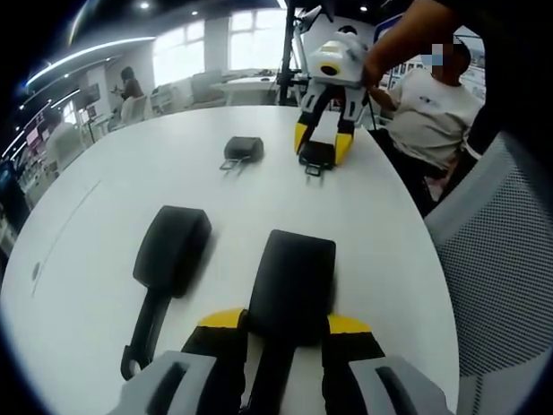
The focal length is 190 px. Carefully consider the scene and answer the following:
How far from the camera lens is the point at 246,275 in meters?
0.14

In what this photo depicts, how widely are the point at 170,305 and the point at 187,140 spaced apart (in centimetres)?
34.0

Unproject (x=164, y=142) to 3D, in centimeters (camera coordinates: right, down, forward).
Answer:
(-25.3, -15.4, 36.2)

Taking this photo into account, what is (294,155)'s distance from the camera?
294mm

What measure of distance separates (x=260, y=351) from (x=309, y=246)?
80mm

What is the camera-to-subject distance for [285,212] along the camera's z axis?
19.5 cm

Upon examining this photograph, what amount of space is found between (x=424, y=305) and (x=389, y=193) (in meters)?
0.16

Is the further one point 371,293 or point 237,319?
point 371,293

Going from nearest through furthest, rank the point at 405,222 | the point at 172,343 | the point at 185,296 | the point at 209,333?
the point at 209,333 → the point at 172,343 → the point at 185,296 → the point at 405,222

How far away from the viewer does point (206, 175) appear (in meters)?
0.25

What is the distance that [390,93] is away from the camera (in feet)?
2.60

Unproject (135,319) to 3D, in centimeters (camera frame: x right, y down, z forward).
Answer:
(-11.3, 8.5, 10.0)

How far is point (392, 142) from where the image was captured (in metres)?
0.77

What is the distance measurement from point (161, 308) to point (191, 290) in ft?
0.10

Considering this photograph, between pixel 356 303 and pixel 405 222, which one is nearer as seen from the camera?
pixel 356 303

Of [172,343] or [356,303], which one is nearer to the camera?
[172,343]

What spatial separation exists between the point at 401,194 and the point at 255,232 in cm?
21.6

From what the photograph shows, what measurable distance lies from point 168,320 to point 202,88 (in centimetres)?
409.9

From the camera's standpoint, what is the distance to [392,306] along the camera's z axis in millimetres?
118

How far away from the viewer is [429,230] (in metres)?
0.19

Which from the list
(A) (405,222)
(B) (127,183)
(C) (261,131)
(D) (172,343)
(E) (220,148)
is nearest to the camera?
(D) (172,343)

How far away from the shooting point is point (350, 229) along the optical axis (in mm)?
181

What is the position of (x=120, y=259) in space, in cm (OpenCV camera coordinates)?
(-15.8, 4.7, 14.0)
